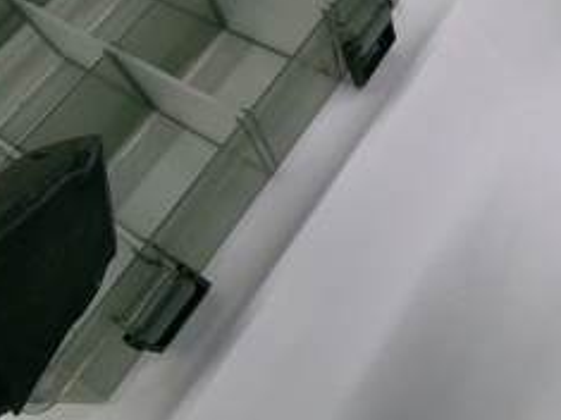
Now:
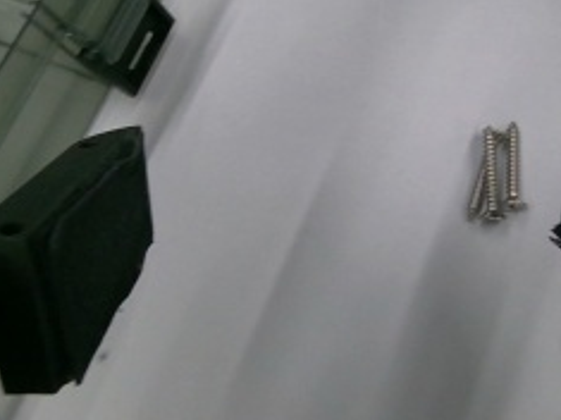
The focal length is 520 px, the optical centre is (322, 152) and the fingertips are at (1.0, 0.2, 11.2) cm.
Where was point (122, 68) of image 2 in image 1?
[360, 64]
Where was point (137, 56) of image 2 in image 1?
[367, 59]
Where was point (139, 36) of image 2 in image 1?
[374, 45]
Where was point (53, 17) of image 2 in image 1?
[337, 16]
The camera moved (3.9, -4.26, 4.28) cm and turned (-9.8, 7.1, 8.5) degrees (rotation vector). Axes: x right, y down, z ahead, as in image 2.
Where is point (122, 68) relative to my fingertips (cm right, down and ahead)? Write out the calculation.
Match in image 1: (360, 64)
Lens distortion: small
Without the rotation = (360, 64) rotated by (9.8, -7.1, -8.5) degrees = (275, -31)
Shift in x = 275 - 122 = 153 px
Pixels from centre = 275 - 322 = -47 px
Depth = (focal length · move right - pixels from centre · move ahead) / shift = (520 · 3.9 - (-47) · 4.28) / 153 = (2028 - (-201.16)) / 153 = 2229.16 / 153 = 14.6 cm
Right of the camera = (x - centre x) · depth / focal length = (122 - 322) · 14.6 / 520 = -5.6 cm
Down from the camera = (y - centre y) · depth / focal length = (68 - 152) · 14.6 / 520 = -2.4 cm
From the fingertips = (right, down, depth) - fingertips = (-5.6, -2.4, 14.6) - (1.0, 0.2, 11.2) = (-6.6, -2.6, 3.4) cm
Between the fingers? no
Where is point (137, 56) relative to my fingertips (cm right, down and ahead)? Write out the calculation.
Match in image 1: (367, 59)
Lens distortion: small
Without the rotation = (367, 59) rotated by (9.8, -7.1, -8.5) degrees = (281, -37)
Shift in x = 281 - 137 = 144 px
Pixels from centre = 281 - 322 = -41 px
Depth = (focal length · move right - pixels from centre · move ahead) / shift = (520 · 3.9 - (-41) · 4.28) / 144 = (2028 - (-175.48)) / 144 = 2203.48 / 144 = 15.3 cm
Right of the camera = (x - centre x) · depth / focal length = (137 - 322) · 15.3 / 520 = -5.4 cm
Down from the camera = (y - centre y) · depth / focal length = (56 - 152) · 15.3 / 520 = -2.8 cm
From the fingertips = (right, down, depth) - fingertips = (-5.4, -2.8, 15.3) - (1.0, 0.2, 11.2) = (-6.4, -3.0, 4.1) cm
Between the fingers? no
